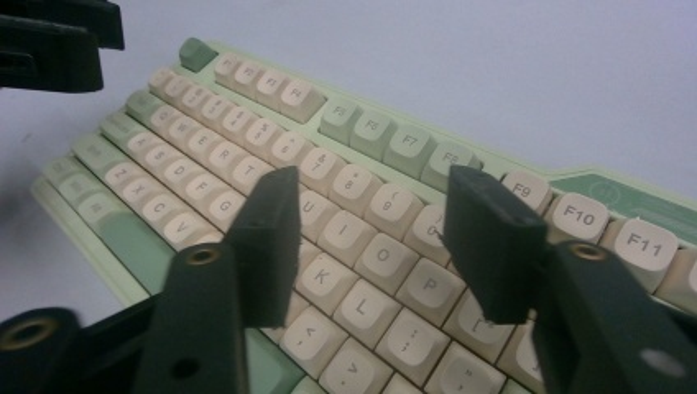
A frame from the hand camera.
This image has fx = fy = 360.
(1) What depth would a depth sensor at the camera report for pixel x=489, y=353? No need to be exact. Tell me briefly.
Solution: Pixel x=489, y=353 has a depth from the camera of 11 centimetres.
(2) What depth would a depth sensor at the camera report for pixel x=485, y=355? No need to be exact. Tell me briefly.
Solution: Pixel x=485, y=355 has a depth from the camera of 11 centimetres.
(3) What depth would a depth sensor at the camera report for pixel x=390, y=366? No need to be exact. Tell me briefly.
Solution: Pixel x=390, y=366 has a depth from the camera of 11 centimetres.
(4) What depth would a depth sensor at the camera report for pixel x=369, y=194? No need to be exact. Tell me briefly.
Solution: Pixel x=369, y=194 has a depth from the camera of 14 centimetres.
(5) What depth would a depth sensor at the camera report for pixel x=178, y=166? No need to be exact. Tell me briefly.
Solution: Pixel x=178, y=166 has a depth from the camera of 18 centimetres.
(6) What depth would a depth sensor at the camera report for pixel x=336, y=155? No need to be exact. Tell me briefly.
Solution: Pixel x=336, y=155 has a depth from the camera of 15 centimetres.
